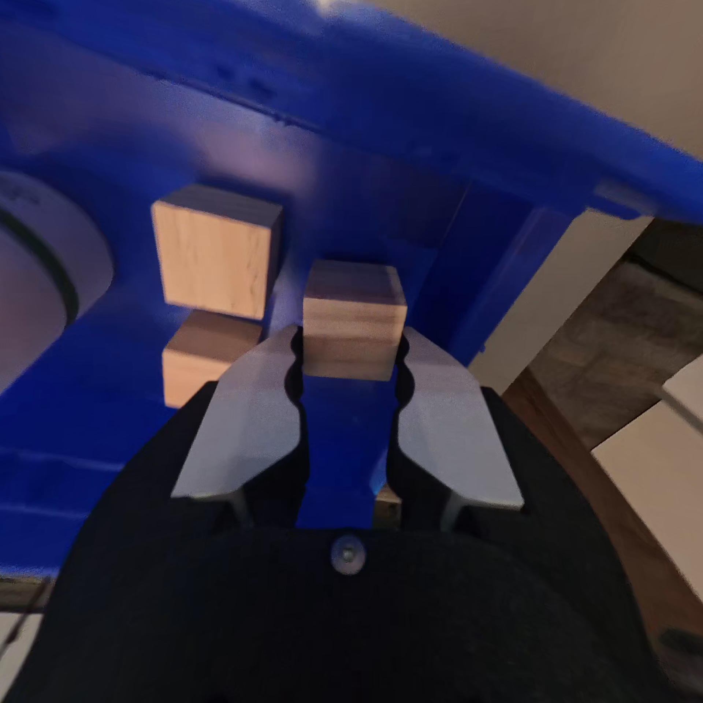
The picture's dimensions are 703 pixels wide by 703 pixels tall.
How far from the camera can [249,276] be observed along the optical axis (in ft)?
0.381

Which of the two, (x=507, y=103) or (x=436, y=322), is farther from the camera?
(x=436, y=322)

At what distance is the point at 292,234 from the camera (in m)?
0.143

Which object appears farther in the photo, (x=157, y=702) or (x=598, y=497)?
(x=598, y=497)

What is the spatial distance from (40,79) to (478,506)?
19.6 centimetres

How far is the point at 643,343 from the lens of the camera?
1.155 m

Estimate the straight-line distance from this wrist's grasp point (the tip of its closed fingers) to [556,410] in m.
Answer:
0.474

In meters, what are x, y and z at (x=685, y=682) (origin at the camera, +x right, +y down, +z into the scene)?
(0.258, 0.256, 0.228)

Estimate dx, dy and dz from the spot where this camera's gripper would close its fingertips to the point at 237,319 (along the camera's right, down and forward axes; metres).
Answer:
(-0.066, -0.009, 0.029)

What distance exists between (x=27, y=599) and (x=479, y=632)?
193.27 inches

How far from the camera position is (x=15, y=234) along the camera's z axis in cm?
10.4

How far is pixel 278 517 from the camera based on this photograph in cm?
5.7

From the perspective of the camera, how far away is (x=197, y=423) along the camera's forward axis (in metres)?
0.077

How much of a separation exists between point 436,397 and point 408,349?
2.7 cm

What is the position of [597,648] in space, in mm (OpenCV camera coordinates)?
(34, 41, 40)

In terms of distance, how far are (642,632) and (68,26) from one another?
0.165 metres

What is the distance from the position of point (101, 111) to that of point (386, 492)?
400mm

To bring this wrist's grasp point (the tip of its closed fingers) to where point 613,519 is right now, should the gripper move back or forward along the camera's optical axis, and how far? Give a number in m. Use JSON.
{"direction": "forward", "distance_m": 0.187}

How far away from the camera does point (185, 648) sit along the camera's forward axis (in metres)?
0.039

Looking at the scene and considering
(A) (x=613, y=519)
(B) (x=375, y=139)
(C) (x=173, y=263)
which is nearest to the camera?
(B) (x=375, y=139)

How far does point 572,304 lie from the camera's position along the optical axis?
17.4 cm

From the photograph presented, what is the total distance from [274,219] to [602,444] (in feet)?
6.565

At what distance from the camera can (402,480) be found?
73 mm

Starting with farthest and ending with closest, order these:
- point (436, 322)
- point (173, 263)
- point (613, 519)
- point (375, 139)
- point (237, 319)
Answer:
point (613, 519)
point (237, 319)
point (436, 322)
point (173, 263)
point (375, 139)

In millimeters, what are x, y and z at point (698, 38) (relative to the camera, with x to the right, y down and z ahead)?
(126, -114, 107)

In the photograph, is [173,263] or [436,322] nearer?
[173,263]

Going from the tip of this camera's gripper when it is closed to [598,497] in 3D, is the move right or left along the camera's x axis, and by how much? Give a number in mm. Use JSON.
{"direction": "right", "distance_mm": 295}
